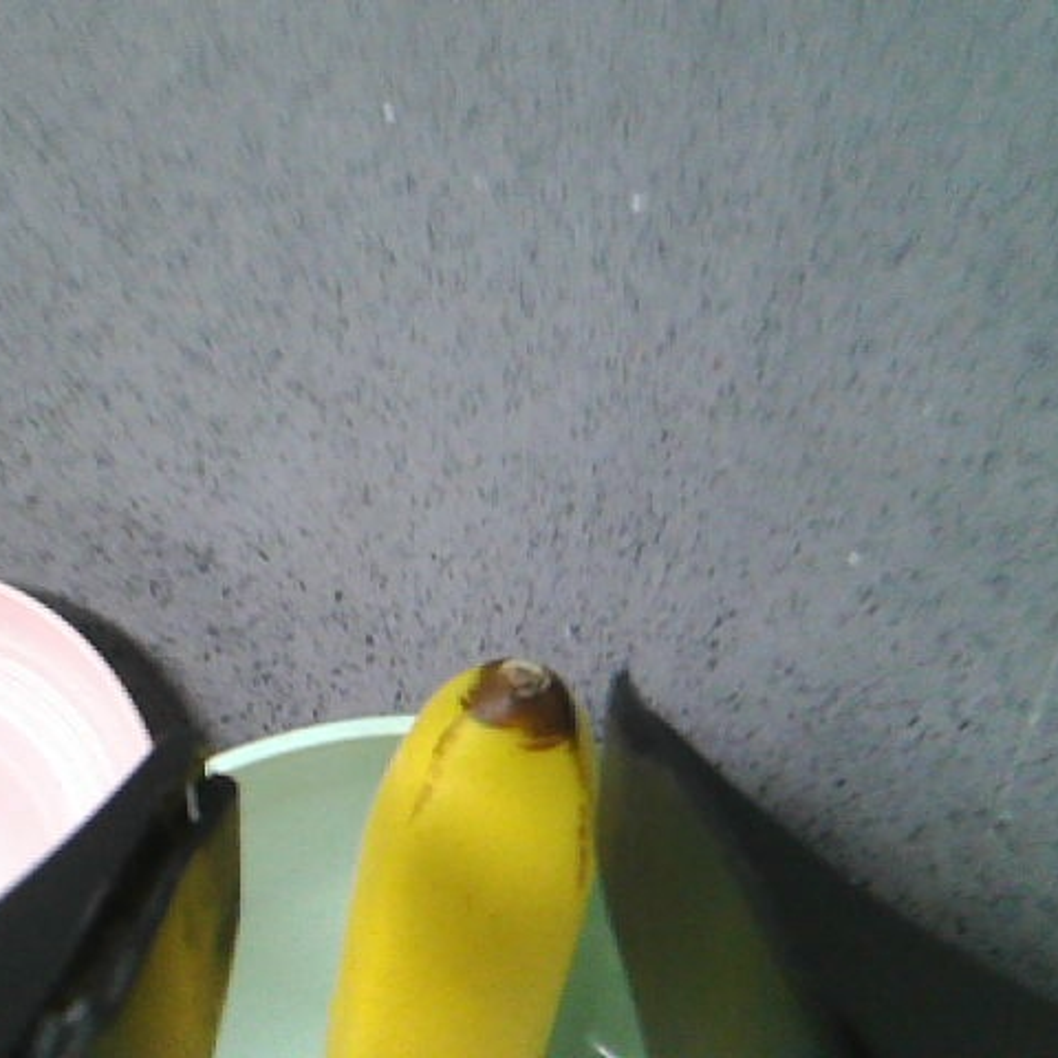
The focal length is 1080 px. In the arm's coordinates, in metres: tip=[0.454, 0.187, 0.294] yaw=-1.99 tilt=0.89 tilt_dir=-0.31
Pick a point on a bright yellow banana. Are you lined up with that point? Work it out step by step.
Bright yellow banana: pixel (477, 843)
Spot straight below the gripper: (448, 861)
Error right in the picture: about 0.003 m
Error up in the picture: about 0.003 m
Picture right, in the arm's axes = (cos(yaw), sin(yaw)) = (cos(-1.99), sin(-1.99)) = (-0.407, -0.913)
Picture up, in the arm's axes = (-sin(yaw), cos(yaw)) = (0.913, -0.407)
Move = error right * picture right + error up * picture up = 0.003 * (-0.407, -0.913) + 0.003 * (0.913, -0.407) = (0.002, -0.004) m
New position = tip + move = (0.454, 0.187) + (0.002, -0.004) = (0.456, 0.183) m
Distance to move = sqrt(0.002^2 + (-0.004)^2) = 0.004 m
Lined up (within 0.02 m)? 0.004 < 0.02, so yes
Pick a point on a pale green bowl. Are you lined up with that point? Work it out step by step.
Pale green bowl: pixel (305, 781)
Spot straight below the gripper: (448, 861)
Error right in the picture: about -0.032 m
Error up in the picture: about 0.027 m
Picture right, in the arm's axes = (cos(yaw), sin(yaw)) = (cos(-1.99), sin(-1.99)) = (-0.407, -0.913)
Picture up, in the arm's axes = (-sin(yaw), cos(yaw)) = (0.913, -0.407)
Move = error right * picture right + error up * picture up = -0.032 * (-0.407, -0.913) + 0.027 * (0.913, -0.407) = (0.038, 0.018) m
New position = tip + move = (0.454, 0.187) + (0.038, 0.018) = (0.492, 0.205) m
Distance to move = sqrt(0.038^2 + 0.018^2) = 0.042 m
Lined up (within 0.02 m)? 0.042 >= 0.02, so no
